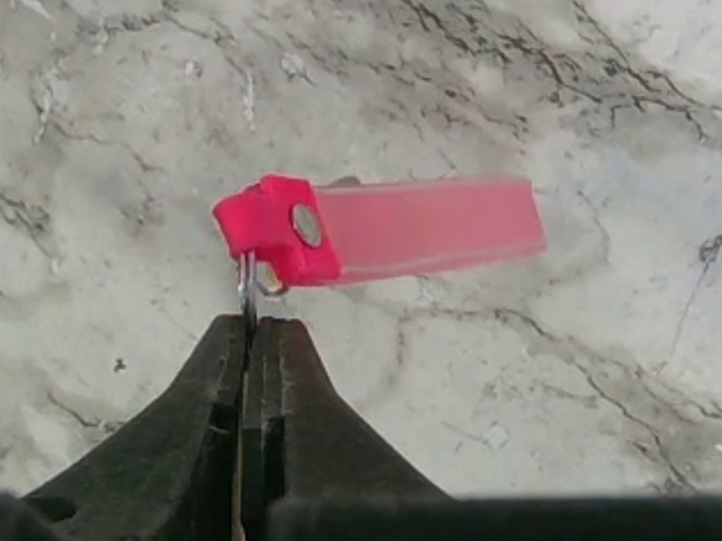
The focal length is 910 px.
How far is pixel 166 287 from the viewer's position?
0.304 m

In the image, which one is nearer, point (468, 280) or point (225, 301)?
point (468, 280)

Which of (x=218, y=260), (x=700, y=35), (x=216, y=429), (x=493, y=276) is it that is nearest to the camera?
(x=216, y=429)

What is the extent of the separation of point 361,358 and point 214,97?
0.314 ft

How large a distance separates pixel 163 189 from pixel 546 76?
12.7cm

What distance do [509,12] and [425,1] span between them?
2.5 centimetres

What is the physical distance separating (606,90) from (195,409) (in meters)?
0.187

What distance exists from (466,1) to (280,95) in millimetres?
63

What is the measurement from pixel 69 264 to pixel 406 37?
0.142 m

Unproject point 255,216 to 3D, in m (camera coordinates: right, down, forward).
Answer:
(-0.017, -0.009, 0.142)

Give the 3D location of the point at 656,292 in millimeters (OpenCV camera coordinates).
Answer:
(83, 6, 262)

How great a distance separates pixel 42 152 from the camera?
1.000 feet

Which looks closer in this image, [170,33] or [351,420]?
[351,420]

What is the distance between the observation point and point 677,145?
0.252 meters

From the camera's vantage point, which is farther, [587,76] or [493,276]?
[493,276]

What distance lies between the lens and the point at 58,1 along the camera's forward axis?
0.950 ft

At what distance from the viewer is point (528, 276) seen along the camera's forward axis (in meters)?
0.271

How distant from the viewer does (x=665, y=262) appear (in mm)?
260

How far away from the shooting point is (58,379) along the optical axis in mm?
325

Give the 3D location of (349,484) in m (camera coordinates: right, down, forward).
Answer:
(-0.001, 0.019, 0.081)

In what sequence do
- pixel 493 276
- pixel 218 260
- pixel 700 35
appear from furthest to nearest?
pixel 218 260, pixel 493 276, pixel 700 35

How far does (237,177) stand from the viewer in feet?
0.945

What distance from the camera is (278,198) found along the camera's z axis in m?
0.143
